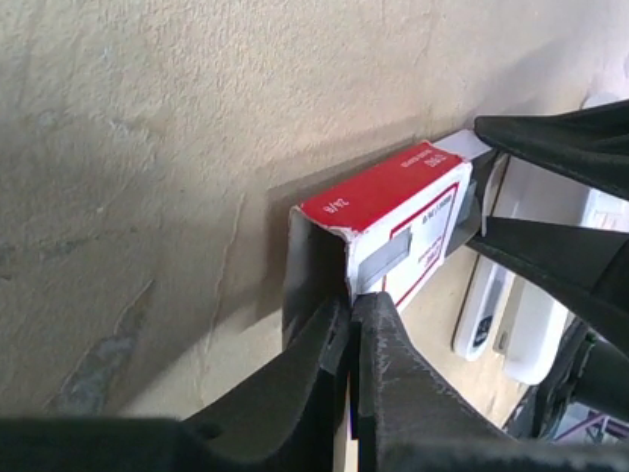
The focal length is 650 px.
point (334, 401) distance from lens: 3.4 inches.
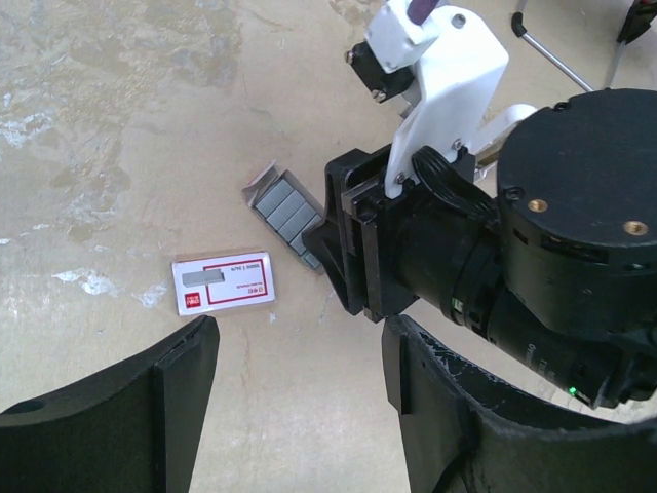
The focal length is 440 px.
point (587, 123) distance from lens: 4.7 inches.
